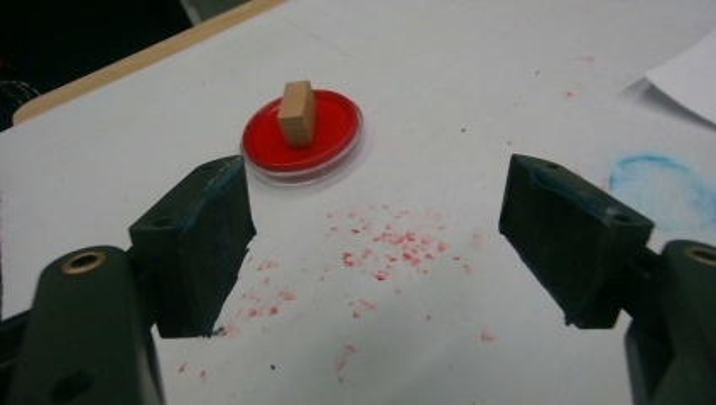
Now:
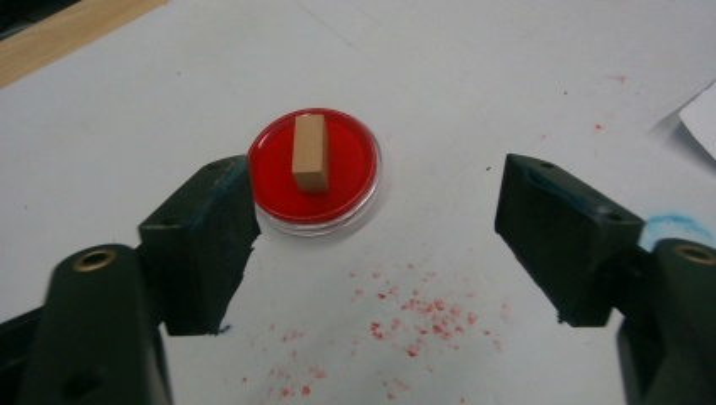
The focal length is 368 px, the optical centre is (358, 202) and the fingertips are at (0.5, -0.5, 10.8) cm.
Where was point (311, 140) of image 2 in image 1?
[297, 96]
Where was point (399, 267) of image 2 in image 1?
[374, 209]
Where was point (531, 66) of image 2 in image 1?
[505, 56]
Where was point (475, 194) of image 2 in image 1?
[450, 150]
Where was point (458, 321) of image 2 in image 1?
[428, 249]
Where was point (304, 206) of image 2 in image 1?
[289, 157]
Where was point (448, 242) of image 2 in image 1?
[422, 186]
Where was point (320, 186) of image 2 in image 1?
[304, 140]
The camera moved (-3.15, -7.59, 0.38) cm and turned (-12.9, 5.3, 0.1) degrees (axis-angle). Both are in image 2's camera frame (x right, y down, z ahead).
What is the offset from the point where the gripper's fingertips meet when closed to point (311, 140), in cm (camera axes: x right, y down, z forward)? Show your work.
In image 1: (297, 96)
Lens distortion: small
Without the rotation = (297, 96) rotated by (12.9, -5.3, -0.1) degrees = (253, -5)
Shift in y = -5 - 140 = -145 px
Pixels from centre = -5 - 202 = -207 px
Depth = (focal length · move down - pixels from centre · move ahead) / shift = (368 · (-7.59) - (-207) · 0.38) / (-145) = (-2793.12 - (-78.66)) / (-145) = -2714.46 / (-145) = 18.7 cm
Right of the camera = (x - centre x) · depth / focal length = (311 - 358) · 18.7 / 368 = -2.4 cm
Down from the camera = (y - centre y) · depth / focal length = (140 - 202) · 18.7 / 368 = -3.2 cm
Offset = (right, down, depth) - fingertips = (-2.4, -3.2, 18.7) - (0.5, -0.5, 10.8) = (-2.9, -2.7, 7.9) cm
Between the fingers? no
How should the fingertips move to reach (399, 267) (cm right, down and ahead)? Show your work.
In image 1: (374, 209)
Lens distortion: small
Without the rotation = (374, 209) rotated by (12.9, -5.3, -0.1) degrees = (340, 125)
Shift in y = 125 - 267 = -142 px
Pixels from centre = 125 - 202 = -77 px
Depth = (focal length · move down - pixels from centre · move ahead) / shift = (368 · (-7.59) - (-77) · 0.38) / (-142) = (-2793.12 - (-29.26)) / (-142) = -2763.86 / (-142) = 19.5 cm
Right of the camera = (x - centre x) · depth / focal length = (399 - 358) · 19.5 / 368 = 2.2 cm
Down from the camera = (y - centre y) · depth / focal length = (267 - 202) · 19.5 / 368 = 3.4 cm
Offset = (right, down, depth) - fingertips = (2.2, 3.4, 19.5) - (0.5, -0.5, 10.8) = (1.7, 3.9, 8.7) cm
Between the fingers? no
